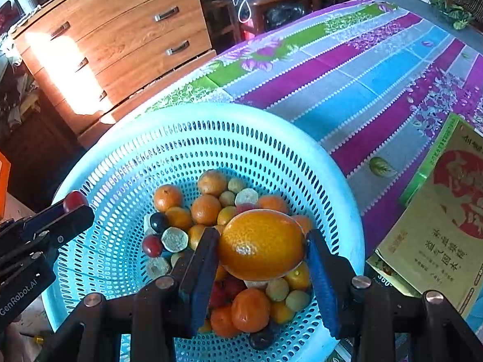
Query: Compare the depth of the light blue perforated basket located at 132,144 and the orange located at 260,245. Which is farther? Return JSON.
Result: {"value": "light blue perforated basket"}
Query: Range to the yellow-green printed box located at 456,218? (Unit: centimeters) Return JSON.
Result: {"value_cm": 19.3}
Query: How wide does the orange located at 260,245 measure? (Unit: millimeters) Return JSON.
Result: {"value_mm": 38}
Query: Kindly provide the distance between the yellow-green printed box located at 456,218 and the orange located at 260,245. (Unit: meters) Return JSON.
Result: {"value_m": 0.214}
